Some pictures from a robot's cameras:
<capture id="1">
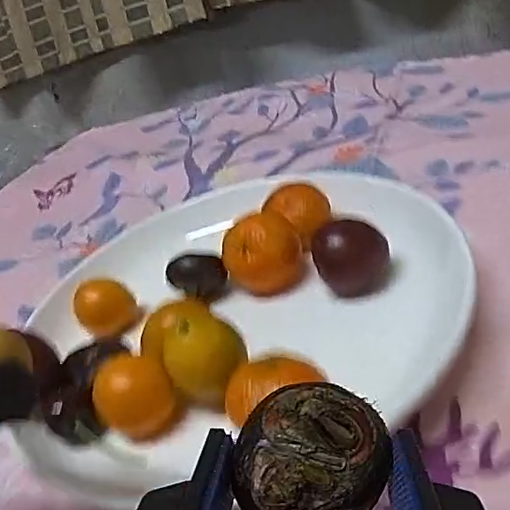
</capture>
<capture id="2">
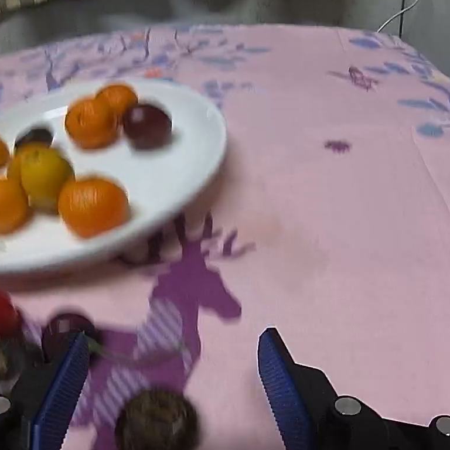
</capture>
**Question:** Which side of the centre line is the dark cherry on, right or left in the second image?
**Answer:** left

